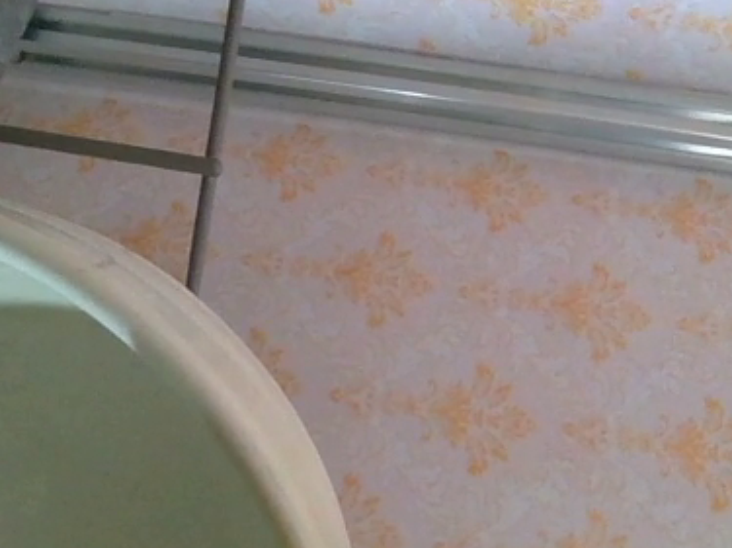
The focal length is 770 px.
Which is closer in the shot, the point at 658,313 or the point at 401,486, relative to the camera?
the point at 401,486

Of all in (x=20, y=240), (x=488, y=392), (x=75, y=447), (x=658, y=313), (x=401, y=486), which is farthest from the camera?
(x=658, y=313)

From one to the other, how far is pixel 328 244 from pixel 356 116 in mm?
90

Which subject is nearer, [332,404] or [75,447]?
[75,447]

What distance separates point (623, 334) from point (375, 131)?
191 mm

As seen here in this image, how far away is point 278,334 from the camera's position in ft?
1.361

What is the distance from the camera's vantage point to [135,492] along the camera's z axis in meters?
0.112

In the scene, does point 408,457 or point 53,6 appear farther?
point 53,6

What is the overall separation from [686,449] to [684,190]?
6.43 inches

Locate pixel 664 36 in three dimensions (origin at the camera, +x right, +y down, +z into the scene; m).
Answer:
(0.167, -0.133, 0.438)

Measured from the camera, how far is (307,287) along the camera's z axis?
0.429m

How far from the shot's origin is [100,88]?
482 mm

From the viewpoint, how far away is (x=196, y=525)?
0.360 feet

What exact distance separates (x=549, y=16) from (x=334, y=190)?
0.156 metres

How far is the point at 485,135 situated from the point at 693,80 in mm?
126

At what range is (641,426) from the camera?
40.1cm

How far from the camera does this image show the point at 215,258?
435 millimetres

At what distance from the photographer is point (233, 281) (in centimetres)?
42.8

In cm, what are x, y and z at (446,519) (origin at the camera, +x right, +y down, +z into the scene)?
(3.9, 12.2, 37.3)

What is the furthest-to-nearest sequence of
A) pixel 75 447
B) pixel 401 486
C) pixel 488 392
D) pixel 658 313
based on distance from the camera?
pixel 658 313, pixel 488 392, pixel 401 486, pixel 75 447

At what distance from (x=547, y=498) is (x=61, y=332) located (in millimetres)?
322

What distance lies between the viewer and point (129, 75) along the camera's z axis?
479mm

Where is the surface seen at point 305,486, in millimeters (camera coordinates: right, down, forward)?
(-6, 22, 78)
